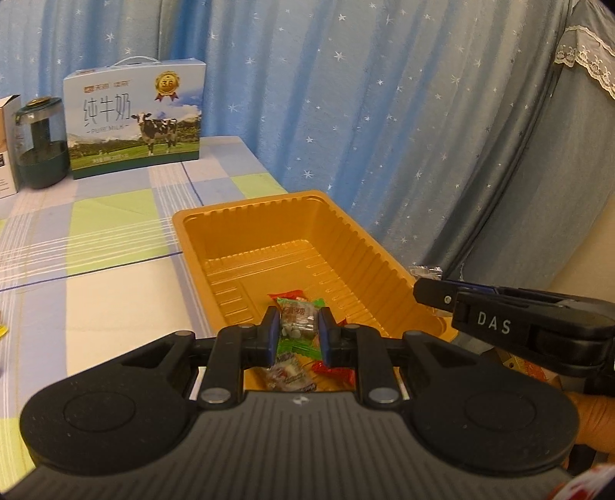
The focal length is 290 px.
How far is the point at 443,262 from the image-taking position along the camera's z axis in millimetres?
1226

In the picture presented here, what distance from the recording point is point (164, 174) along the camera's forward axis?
1.584 feet

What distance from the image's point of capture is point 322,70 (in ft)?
2.165

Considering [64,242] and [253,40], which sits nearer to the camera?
[64,242]

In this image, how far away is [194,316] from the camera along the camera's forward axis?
0.930ft

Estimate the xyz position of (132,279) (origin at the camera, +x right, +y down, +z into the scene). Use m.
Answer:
(-0.197, 0.042, 0.296)

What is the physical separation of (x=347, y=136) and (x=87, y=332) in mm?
781

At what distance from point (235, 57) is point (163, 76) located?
26.1 centimetres

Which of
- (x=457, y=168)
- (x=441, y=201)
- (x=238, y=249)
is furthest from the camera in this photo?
(x=441, y=201)

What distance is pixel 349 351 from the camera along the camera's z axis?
9.4 cm

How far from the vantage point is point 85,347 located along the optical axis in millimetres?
216

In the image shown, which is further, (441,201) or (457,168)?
(441,201)

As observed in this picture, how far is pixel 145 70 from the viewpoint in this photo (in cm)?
37.9

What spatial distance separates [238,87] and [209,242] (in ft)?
1.675

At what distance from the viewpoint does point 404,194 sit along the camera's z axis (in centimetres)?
100.1

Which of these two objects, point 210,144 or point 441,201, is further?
point 441,201

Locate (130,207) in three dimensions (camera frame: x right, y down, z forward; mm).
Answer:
(-265, -57, 392)

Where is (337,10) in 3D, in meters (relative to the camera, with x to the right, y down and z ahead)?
(0.095, -0.590, 0.545)

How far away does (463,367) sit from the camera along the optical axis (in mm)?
64

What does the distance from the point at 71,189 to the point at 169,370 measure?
1.684ft

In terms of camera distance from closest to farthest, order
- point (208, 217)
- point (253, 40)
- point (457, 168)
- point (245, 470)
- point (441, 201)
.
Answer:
point (245, 470)
point (208, 217)
point (253, 40)
point (457, 168)
point (441, 201)

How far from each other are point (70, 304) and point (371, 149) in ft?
3.005

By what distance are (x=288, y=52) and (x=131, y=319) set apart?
0.677 m
